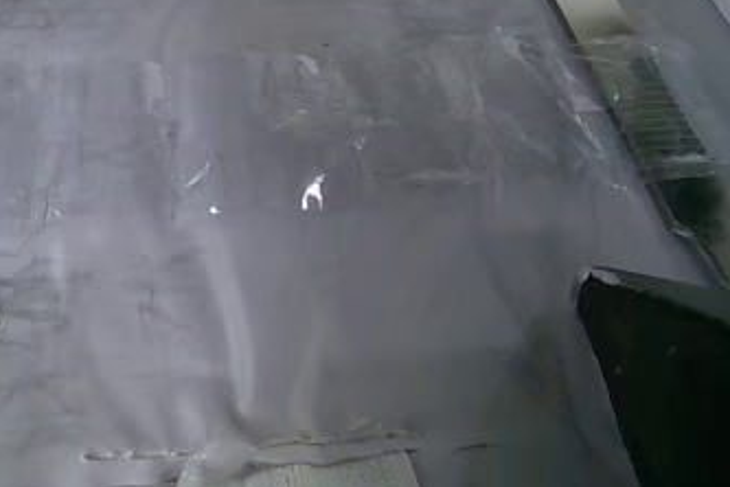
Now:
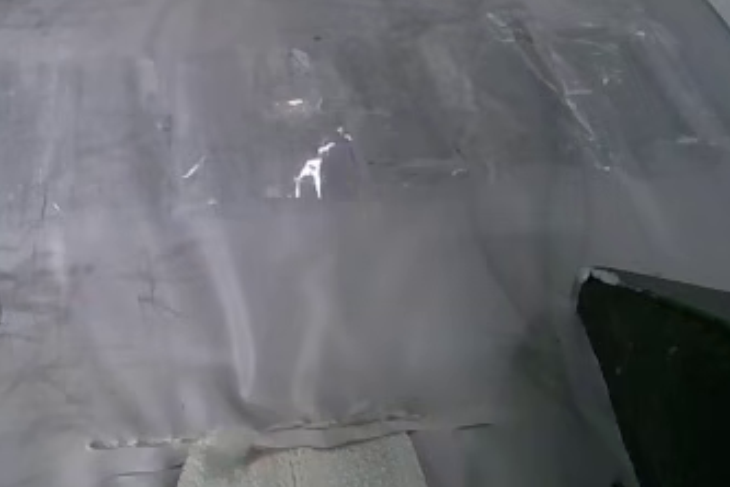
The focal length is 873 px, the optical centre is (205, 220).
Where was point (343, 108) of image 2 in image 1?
[350, 117]
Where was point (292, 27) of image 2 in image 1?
[300, 34]
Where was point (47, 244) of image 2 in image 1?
[47, 250]
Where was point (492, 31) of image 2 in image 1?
[502, 42]
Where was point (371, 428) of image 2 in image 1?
[370, 446]
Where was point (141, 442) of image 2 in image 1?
[136, 454]
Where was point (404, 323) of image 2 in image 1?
[406, 339]
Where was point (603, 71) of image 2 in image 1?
[615, 84]
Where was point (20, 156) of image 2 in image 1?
[23, 161]
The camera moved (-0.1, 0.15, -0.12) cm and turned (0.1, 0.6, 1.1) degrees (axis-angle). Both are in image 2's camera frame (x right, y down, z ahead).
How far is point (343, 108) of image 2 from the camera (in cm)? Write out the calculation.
In image 1: (350, 117)
Lens distortion: small
With the camera's turn undone = (350, 117) rotated by (-0.1, -0.6, -1.1) degrees = (339, 116)
Shift in y = 116 − 108 = 8 px, too small to triangulate
Depth ≈ 13.2 cm
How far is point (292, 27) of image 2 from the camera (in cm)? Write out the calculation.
In image 1: (300, 34)
Lens distortion: small
With the camera's turn undone = (300, 34) rotated by (-0.1, -0.6, -1.1) degrees = (287, 34)
Shift in y = 34 − 27 = 7 px, too small to triangulate
Depth ≈ 14.7 cm
